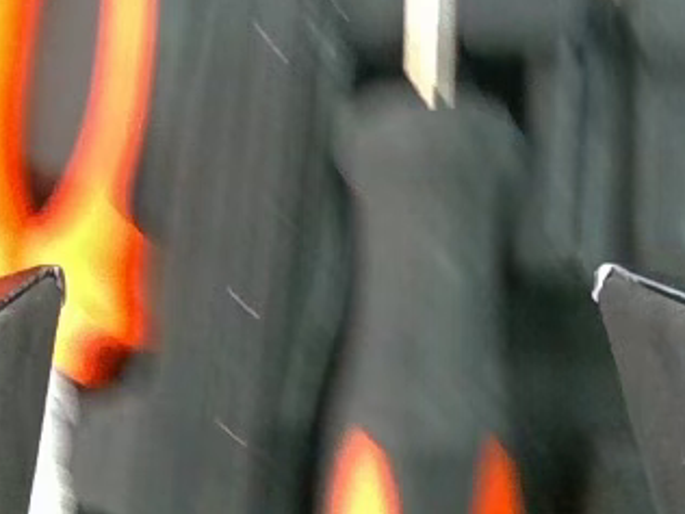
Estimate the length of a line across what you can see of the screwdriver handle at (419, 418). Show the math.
Real span ≈ 2.3 cm
Opposite edges: (328, 418), (508, 418)
Span in pixels = 508 - 328 = 180 px
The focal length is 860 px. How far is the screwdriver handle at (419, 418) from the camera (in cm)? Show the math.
Distance from the camera = focal length * real span / span in pixels = 860 * 2.3 / 180 = 11.0 cm
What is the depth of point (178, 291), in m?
0.123
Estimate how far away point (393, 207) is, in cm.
11.6
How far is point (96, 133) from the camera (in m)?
0.139
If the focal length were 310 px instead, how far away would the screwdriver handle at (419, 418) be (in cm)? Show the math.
Distance from the camera = focal length * real span / span in pixels = 310 * 2.3 / 180 = 4.0 cm
